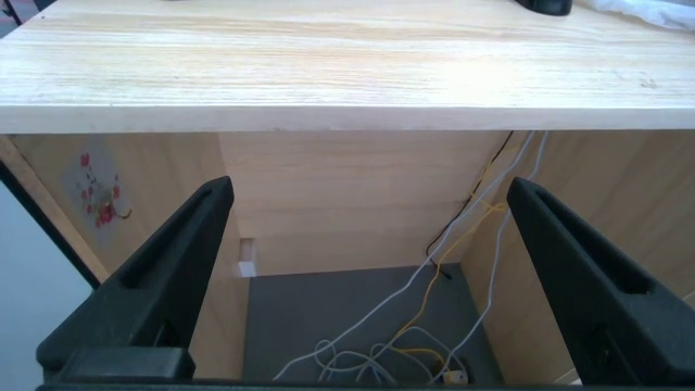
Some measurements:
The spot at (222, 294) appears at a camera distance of 0.755 meters.
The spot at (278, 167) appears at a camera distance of 0.829 meters.
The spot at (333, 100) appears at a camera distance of 0.216 meters.
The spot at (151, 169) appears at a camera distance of 0.414 meters.
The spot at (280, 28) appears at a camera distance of 0.283 meters.
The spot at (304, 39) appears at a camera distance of 0.273 meters.
